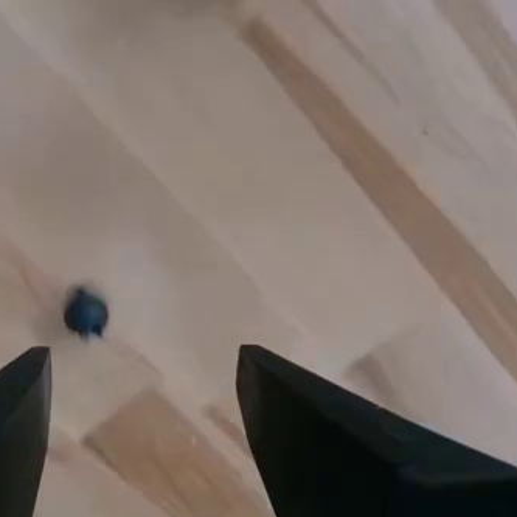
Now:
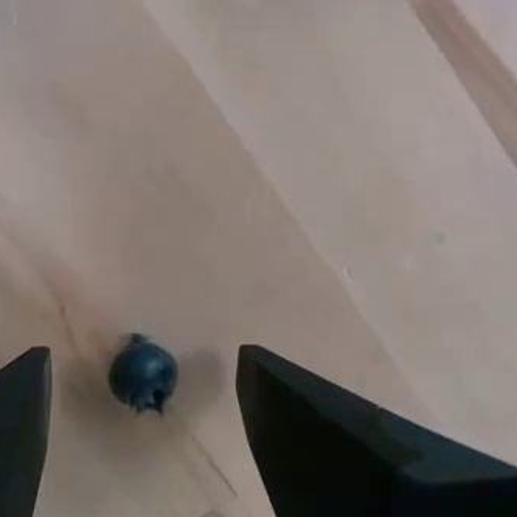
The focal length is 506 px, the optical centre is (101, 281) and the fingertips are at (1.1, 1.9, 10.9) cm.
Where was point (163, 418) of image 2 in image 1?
[103, 338]
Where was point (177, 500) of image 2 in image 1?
[123, 384]
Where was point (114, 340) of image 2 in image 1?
[64, 295]
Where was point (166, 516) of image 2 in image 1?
[115, 396]
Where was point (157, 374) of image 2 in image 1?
[95, 314]
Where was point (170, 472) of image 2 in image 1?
[114, 368]
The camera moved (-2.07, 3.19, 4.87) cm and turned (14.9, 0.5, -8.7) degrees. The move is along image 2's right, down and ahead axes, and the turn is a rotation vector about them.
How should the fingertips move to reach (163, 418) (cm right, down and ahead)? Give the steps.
Same point in image 1: (103, 338)
Lens distortion: small
Corrected for the turn = (103, 338) rotated by (-14.9, -0.5, 8.7) degrees = (79, 477)
Parallax in x = 79 - 163 = -84 px
Pixels from centre = 79 - 101 = -22 px
Depth = (focal length * move right - pixels from centre * move ahead) / parallax = (506 * (-2.07) - (-22) * 4.87) / (-84) = (-1047.42 - (-107.14)) / (-84) = -940.28 / (-84) = 11.2 cm
Right of the camera = (x - centre x) * depth / focal length = (163 - 101) * 11.2 / 506 = 1.4 cm
Down from the camera = (y - centre y) * depth / focal length = (418 - 281) * 11.2 / 506 = 3.0 cm
Offset = (right, down, depth) - fingertips = (1.4, 3.0, 11.2) - (1.1, 1.9, 10.9) = (0.3, 1.1, 0.3) cm
Between the fingers? maybe
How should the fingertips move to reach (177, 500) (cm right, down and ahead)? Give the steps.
Same point in image 1: (123, 384)
Lens distortion: small
Corrected for the turn = (123, 384) rotated by (-14.9, -0.5, 8.7) degrees = (92, 534)
Parallax in x = 92 - 177 = -85 px
Pixels from centre = 92 - 101 = -9 px
Depth = (focal length * move right - pixels from centre * move ahead) / parallax = (506 * (-2.07) - (-9) * 4.87) / (-85) = (-1047.42 - (-43.83)) / (-85) = -1003.59 / (-85) = 11.8 cm
Right of the camera = (x - centre x) * depth / focal length = (177 - 101) * 11.8 / 506 = 1.8 cm
Down from the camera = (y - centre y) * depth / focal length = (500 - 281) * 11.8 / 506 = 5.1 cm
Offset = (right, down, depth) - fingertips = (1.8, 5.1, 11.8) - (1.1, 1.9, 10.9) = (0.7, 3.2, 0.9) cm
Between the fingers? no
